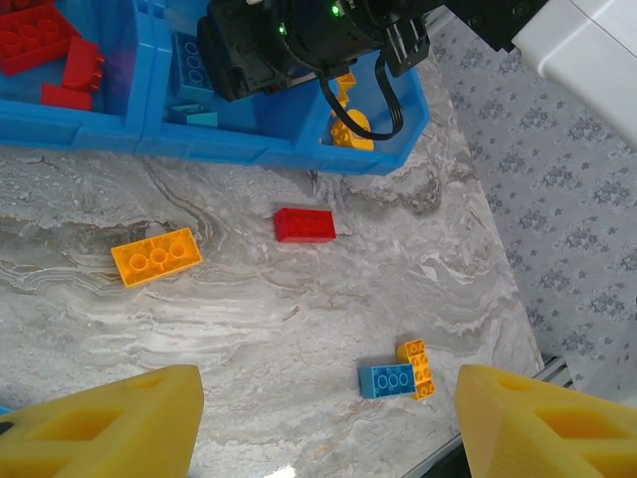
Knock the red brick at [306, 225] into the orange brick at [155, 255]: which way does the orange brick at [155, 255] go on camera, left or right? left
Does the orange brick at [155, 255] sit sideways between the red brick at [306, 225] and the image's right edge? no
